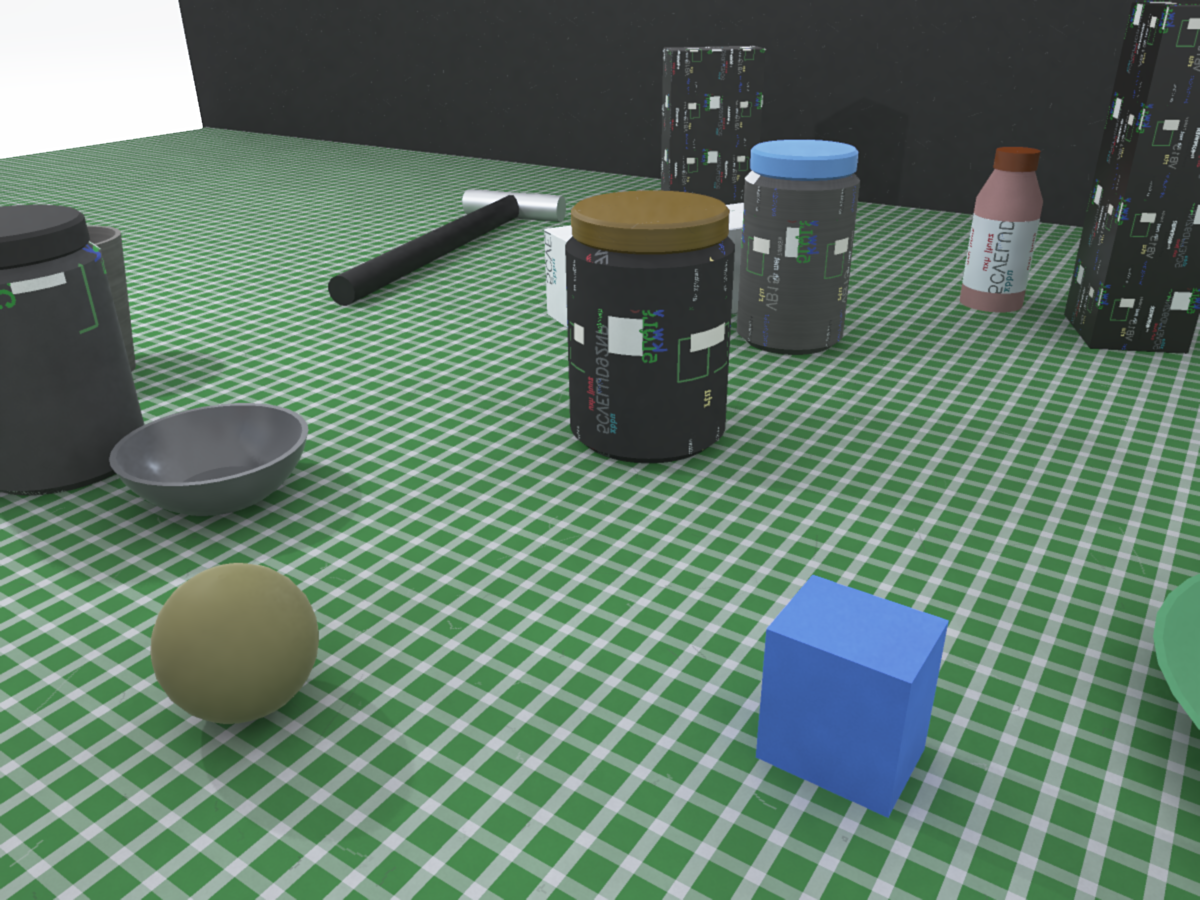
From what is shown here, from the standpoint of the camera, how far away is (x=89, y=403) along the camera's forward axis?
0.479 metres

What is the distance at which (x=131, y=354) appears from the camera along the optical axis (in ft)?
2.086

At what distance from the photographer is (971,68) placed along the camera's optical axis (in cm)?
96.2

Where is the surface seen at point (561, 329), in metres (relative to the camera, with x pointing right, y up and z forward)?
(-0.029, 0.089, 0.705)

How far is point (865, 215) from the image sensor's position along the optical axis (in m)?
1.018

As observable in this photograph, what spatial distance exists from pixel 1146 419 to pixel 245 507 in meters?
0.502

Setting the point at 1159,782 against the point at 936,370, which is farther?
the point at 936,370

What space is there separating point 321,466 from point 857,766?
0.329 m

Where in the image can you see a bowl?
(211, 456)

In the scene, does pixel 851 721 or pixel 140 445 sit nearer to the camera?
pixel 851 721

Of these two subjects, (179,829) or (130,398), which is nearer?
(179,829)

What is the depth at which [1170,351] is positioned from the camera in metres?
0.647

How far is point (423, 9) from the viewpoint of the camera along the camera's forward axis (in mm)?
1312

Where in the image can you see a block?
(849, 691)

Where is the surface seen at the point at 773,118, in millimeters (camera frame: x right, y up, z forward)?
(200, 382, 1096)

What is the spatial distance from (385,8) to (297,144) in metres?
0.265

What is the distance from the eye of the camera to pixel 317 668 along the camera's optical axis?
1.193 feet

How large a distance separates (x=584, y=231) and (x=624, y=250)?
0.083ft

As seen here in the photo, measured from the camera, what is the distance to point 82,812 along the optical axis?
0.302 metres
